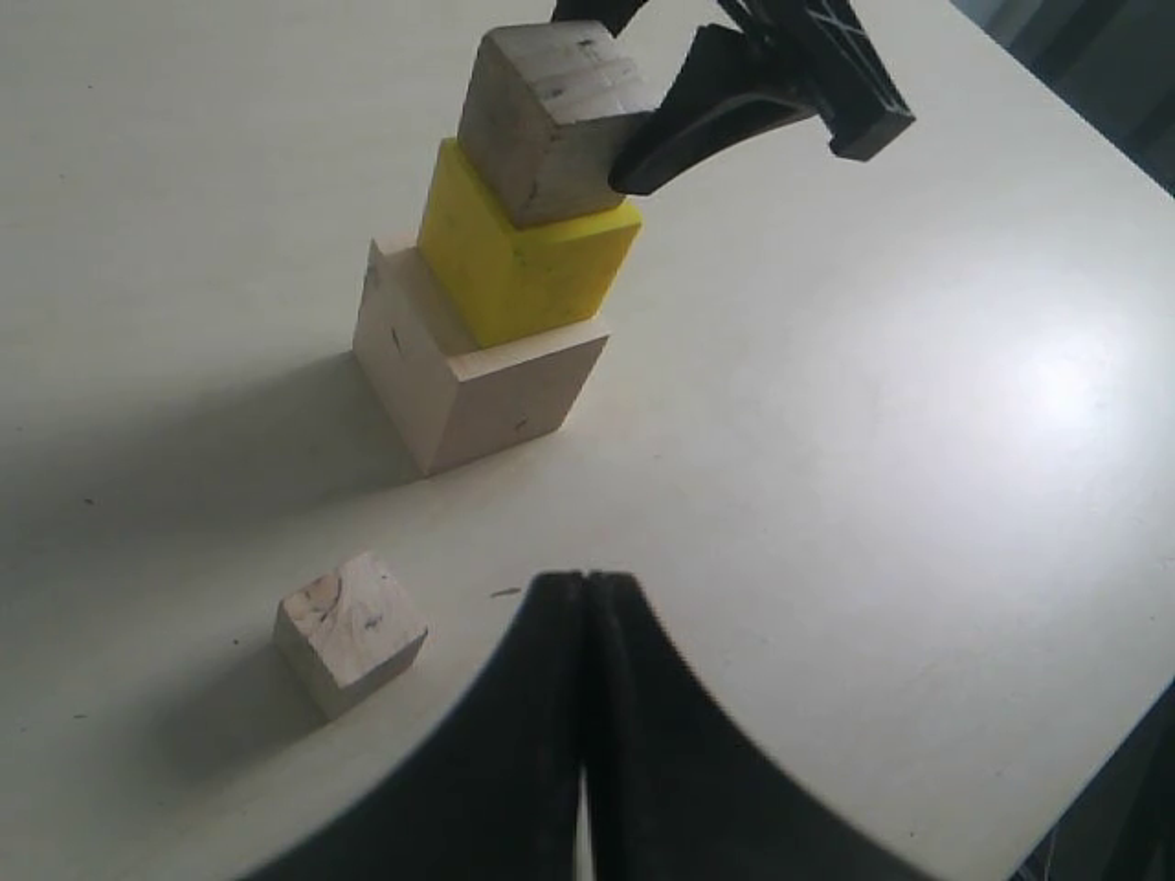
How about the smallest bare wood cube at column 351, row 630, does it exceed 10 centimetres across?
nope
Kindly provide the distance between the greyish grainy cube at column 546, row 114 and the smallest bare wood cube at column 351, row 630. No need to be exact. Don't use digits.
nineteen centimetres
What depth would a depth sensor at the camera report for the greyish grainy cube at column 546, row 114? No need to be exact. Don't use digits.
twenty-nine centimetres
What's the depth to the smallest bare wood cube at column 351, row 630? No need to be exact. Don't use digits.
thirty-three centimetres
